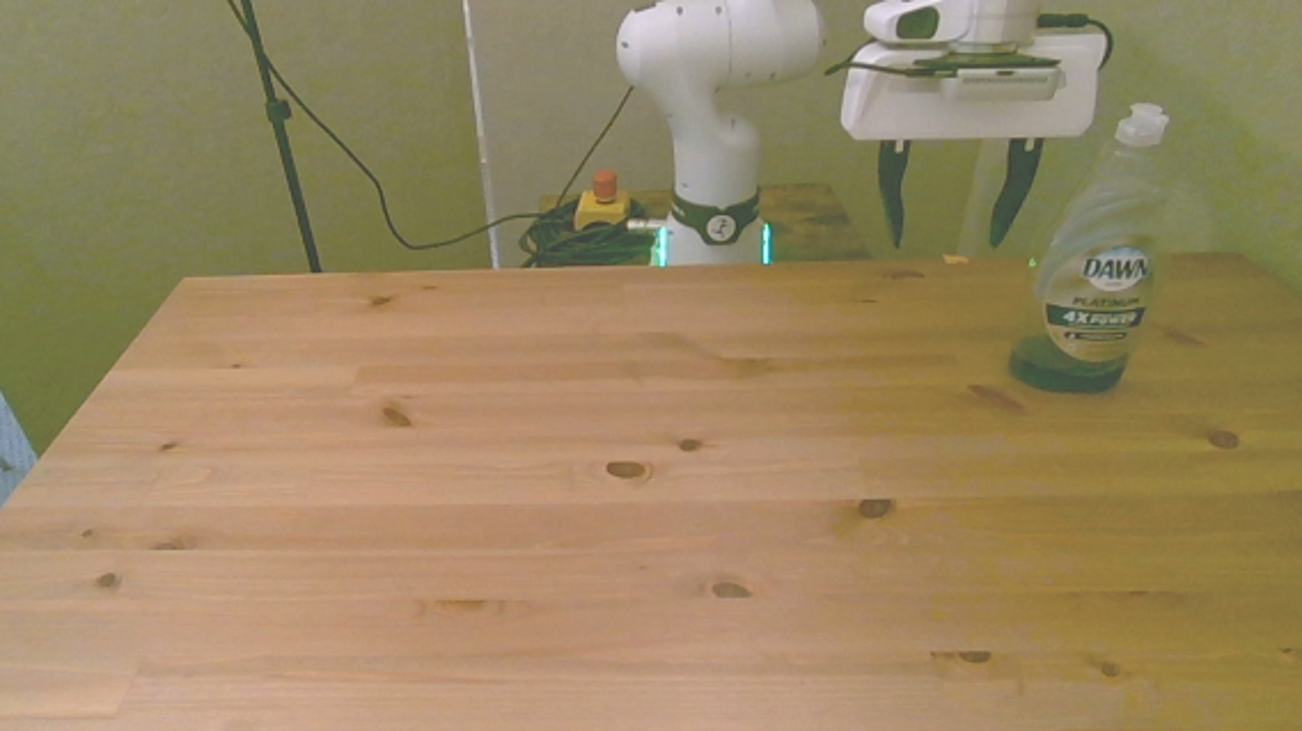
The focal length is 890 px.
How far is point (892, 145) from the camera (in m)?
0.748
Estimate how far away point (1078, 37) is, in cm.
70.3
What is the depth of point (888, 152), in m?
0.751
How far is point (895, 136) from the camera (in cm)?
74.4
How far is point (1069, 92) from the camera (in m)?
0.713
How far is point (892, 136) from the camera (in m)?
0.744
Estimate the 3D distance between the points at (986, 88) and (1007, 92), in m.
0.017
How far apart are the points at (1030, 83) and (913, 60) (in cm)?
9.8
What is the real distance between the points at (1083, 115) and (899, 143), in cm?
14.2
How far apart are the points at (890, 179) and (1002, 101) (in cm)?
10.3
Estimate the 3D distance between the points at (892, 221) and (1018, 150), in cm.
11.3
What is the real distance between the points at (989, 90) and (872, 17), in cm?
11.1
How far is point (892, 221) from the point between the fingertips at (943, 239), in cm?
5.4
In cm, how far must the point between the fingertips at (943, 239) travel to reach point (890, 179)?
8.1
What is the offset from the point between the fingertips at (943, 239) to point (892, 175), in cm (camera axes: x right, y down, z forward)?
-5.6, -5.1, -3.3
